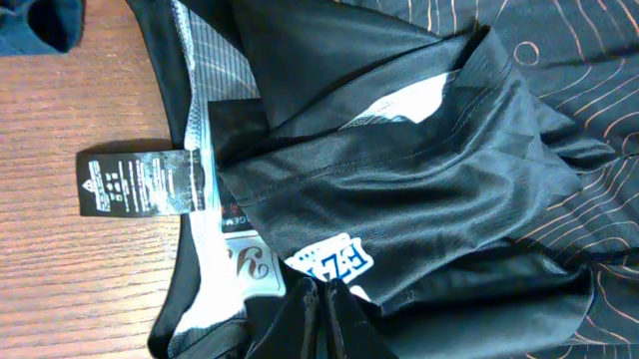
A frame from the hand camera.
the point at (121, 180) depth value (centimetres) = 14.9
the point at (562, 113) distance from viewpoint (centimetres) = 18.1
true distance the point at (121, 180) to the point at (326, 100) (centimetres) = 10.3
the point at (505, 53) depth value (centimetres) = 15.9
